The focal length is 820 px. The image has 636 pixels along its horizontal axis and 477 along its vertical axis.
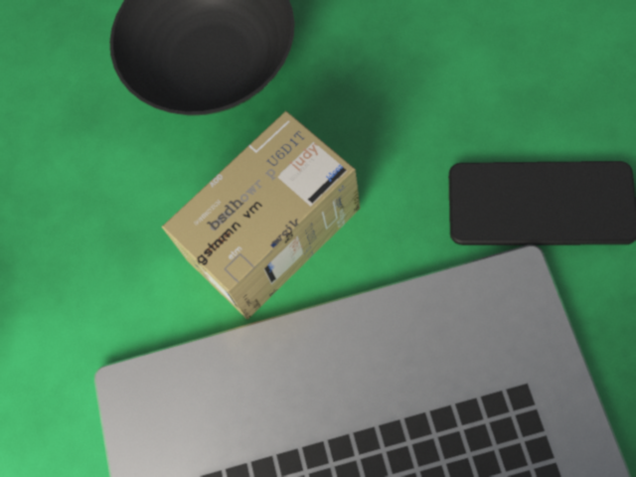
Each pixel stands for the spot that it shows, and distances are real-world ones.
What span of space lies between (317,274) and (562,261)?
18.9 cm

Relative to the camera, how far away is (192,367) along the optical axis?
0.619m

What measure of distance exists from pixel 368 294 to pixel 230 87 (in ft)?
0.734

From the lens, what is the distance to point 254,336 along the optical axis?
62.3 centimetres

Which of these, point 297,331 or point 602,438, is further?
point 297,331

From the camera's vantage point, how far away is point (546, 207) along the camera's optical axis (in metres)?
0.640

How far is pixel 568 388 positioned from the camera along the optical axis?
58.7 centimetres

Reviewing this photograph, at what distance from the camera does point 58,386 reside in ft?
2.089

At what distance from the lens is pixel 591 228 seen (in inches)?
24.83

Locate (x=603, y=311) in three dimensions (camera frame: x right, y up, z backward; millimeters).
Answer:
(214, -55, -616)

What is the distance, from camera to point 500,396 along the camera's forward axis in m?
0.589

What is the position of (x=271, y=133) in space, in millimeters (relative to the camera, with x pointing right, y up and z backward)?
(-34, 78, -610)

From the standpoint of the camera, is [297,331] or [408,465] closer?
[408,465]

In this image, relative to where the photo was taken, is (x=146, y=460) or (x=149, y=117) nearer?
(x=146, y=460)

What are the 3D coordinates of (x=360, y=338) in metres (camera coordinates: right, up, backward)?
(0.032, -0.074, -0.614)

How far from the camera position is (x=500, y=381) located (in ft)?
1.946

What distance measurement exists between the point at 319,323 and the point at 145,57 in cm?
28.6

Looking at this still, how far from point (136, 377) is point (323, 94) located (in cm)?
28.0

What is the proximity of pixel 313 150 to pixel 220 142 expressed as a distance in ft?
0.414

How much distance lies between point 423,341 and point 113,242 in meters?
0.264

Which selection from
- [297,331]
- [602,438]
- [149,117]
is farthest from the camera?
[149,117]

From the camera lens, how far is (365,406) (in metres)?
0.596

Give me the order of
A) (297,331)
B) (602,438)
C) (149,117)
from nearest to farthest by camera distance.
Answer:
(602,438) → (297,331) → (149,117)
